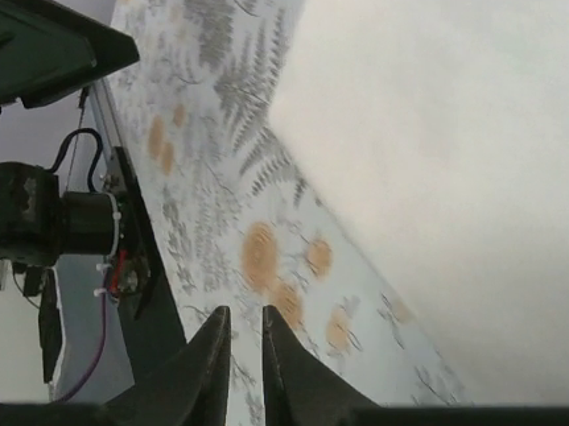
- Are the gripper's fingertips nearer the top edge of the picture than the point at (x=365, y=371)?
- Yes.
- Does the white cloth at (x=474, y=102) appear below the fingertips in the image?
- No.
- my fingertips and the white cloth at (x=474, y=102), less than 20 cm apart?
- Yes.
